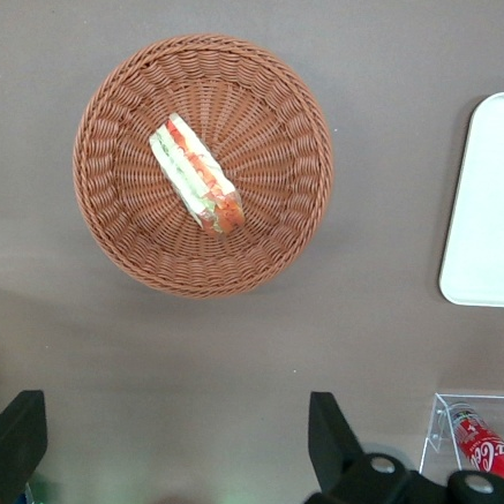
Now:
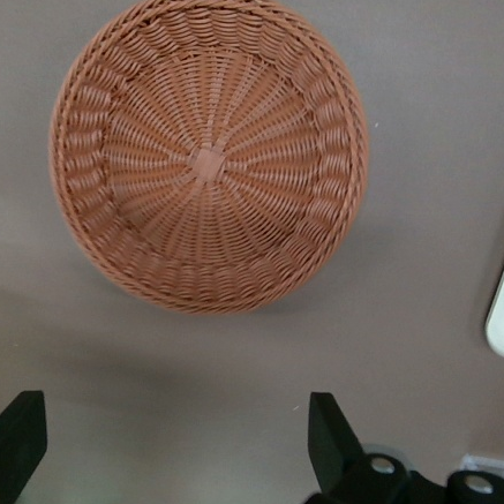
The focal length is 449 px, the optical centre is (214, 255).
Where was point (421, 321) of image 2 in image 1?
[388, 284]
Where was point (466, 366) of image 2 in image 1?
[428, 317]
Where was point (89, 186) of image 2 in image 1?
[106, 201]
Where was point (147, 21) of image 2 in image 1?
[147, 64]
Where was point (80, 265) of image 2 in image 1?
[100, 270]
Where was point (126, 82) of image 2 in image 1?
[130, 112]
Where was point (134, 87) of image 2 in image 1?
[137, 116]
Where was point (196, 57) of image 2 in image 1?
[186, 87]
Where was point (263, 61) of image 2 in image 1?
[241, 87]
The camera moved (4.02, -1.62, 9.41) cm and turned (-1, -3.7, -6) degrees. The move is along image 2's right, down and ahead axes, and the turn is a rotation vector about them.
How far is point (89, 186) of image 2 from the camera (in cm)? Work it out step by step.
In image 1: (106, 201)
Lens distortion: small
With the camera's turn undone = (106, 201) rotated by (1, 3.7, 6) degrees = (143, 184)
Shift in x = 143 - 89 = 54 px
Pixels from centre = 143 - 214 = -71 px
Depth = (focal length * move right - pixels from centre * move ahead) / shift = (449 * 4.02 - (-71) * 9.41) / 54 = (1804.98 - (-668.11)) / 54 = 2473.09 / 54 = 45.8 cm
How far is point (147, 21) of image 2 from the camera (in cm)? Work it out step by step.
In image 1: (147, 64)
Lens distortion: small
With the camera's turn undone = (147, 64) rotated by (1, 3.7, 6) degrees = (197, 51)
Shift in x = 197 - 147 = 50 px
Pixels from centre = 197 - 214 = -17 px
Depth = (focal length * move right - pixels from centre * move ahead) / shift = (449 * 4.02 - (-17) * 9.41) / 50 = (1804.98 - (-159.97)) / 50 = 1964.95 / 50 = 39.3 cm
